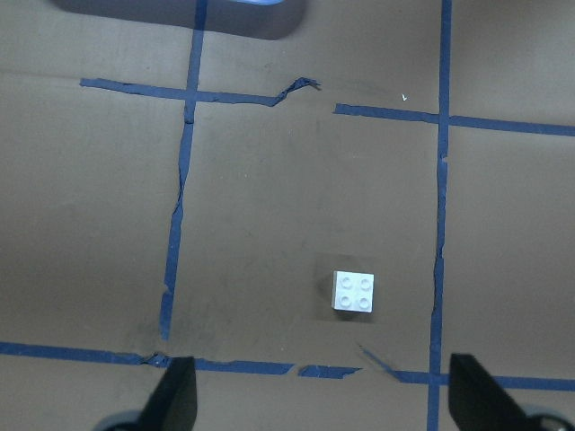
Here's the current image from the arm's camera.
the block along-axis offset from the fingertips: 7.5 inches
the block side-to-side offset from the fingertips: right by 1.6 inches
